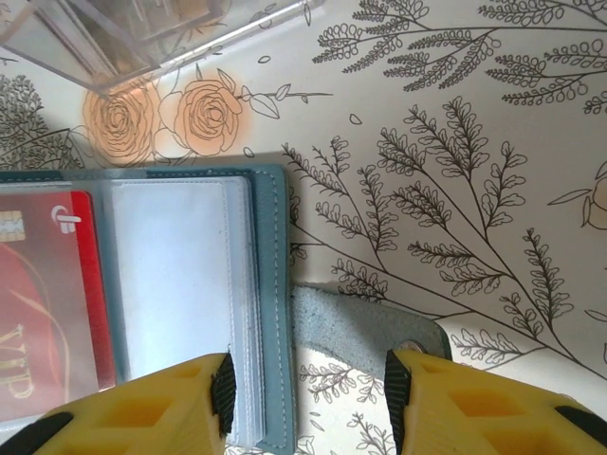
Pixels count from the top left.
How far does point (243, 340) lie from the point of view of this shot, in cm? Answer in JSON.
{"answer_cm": 12.6}

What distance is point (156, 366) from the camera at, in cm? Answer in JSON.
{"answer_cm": 14.2}

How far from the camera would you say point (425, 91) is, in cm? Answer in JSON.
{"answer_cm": 10.2}

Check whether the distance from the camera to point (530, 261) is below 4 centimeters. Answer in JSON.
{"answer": false}

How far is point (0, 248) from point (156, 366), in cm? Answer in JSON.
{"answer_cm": 6.9}

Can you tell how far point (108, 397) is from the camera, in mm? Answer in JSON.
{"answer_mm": 68}

